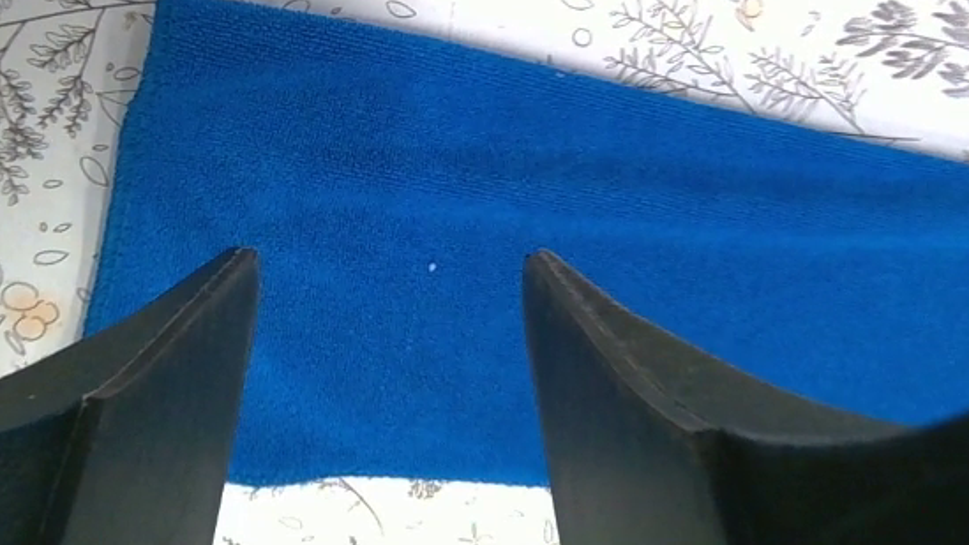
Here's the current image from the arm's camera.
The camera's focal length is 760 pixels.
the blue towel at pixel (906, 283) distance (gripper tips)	24.2 centimetres
